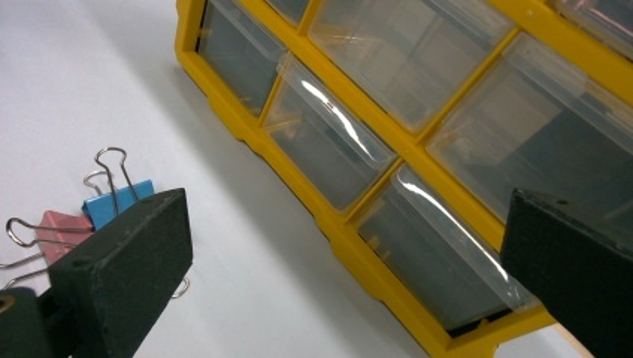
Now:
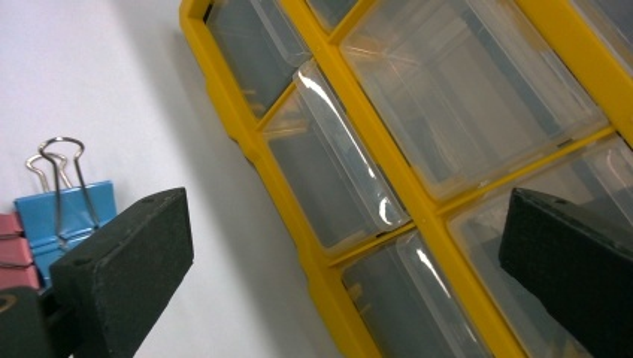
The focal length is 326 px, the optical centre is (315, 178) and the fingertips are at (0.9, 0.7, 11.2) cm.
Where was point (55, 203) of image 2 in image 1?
[113, 202]
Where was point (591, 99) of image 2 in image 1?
[500, 12]
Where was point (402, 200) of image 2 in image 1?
[387, 142]
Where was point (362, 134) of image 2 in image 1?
[343, 101]
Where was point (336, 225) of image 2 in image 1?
[343, 190]
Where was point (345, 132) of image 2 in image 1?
[330, 103]
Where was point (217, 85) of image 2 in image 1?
[218, 100]
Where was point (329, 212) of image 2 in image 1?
[334, 178]
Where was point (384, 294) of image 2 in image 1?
[398, 239]
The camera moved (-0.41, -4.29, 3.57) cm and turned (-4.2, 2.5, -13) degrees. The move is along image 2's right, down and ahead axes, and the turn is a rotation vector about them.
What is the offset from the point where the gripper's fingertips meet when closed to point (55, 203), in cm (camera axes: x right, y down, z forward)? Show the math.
In image 1: (113, 202)
Lens distortion: small
Corrected for the turn = (113, 202) rotated by (4.2, -2.5, 13) degrees = (95, 130)
Parallax in y = 130 - 203 = -73 px
Pixels from centre = 130 - 178 = -48 px
Depth = (focal length · move down - pixels from centre · move ahead) / parallax = (326 · (-4.29) - (-48) · 3.57) / (-73) = (-1398.54 - (-171.36)) / (-73) = -1227.18 / (-73) = 16.8 cm
Right of the camera ≈ -13.6 cm
Down from the camera ≈ 1.3 cm
From the fingertips = (right, down, depth) - fingertips = (-13.6, 1.3, 16.8) - (0.9, 0.7, 11.2) = (-14.5, 0.6, 5.6) cm
Between the fingers? no
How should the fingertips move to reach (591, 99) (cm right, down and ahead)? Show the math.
In image 1: (500, 12)
Lens distortion: small
Corrected for the turn = (500, 12) rotated by (4.2, -2.5, 13) degrees = (523, 31)
Parallax in x = 523 - 591 = -68 px
Pixels from centre = 523 - 315 = 208 px
Depth = (focal length · move right - pixels from centre · move ahead) / parallax = (326 · (-0.41) - 208 · 3.57) / (-68) = (-133.66 - 742.56) / (-68) = -876.22 / (-68) = 12.9 cm
Right of the camera ≈ 11.1 cm
Down from the camera ≈ -3.2 cm
From the fingertips = (right, down, depth) - fingertips = (11.1, -3.2, 12.9) - (0.9, 0.7, 11.2) = (10.2, -3.9, 1.7) cm
Between the fingers? no
